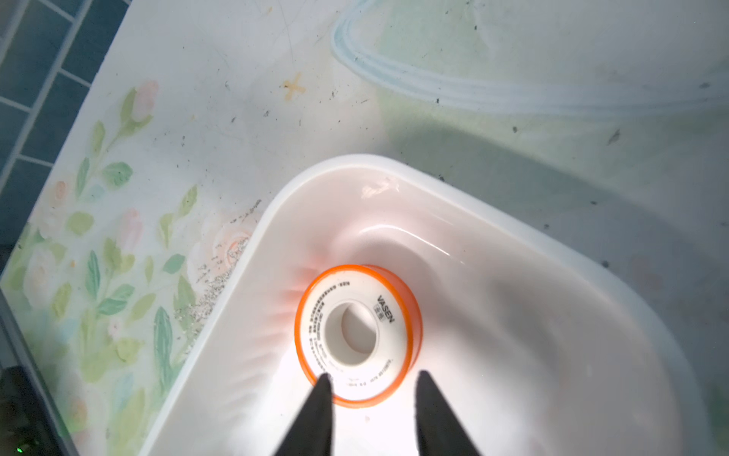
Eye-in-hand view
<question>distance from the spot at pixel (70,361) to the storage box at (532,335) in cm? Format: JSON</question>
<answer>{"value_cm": 42.9}</answer>
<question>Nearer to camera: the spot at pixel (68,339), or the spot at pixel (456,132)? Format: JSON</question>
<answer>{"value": "spot at pixel (456,132)"}</answer>
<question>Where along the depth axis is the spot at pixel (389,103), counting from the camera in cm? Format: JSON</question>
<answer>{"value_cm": 18.3}</answer>
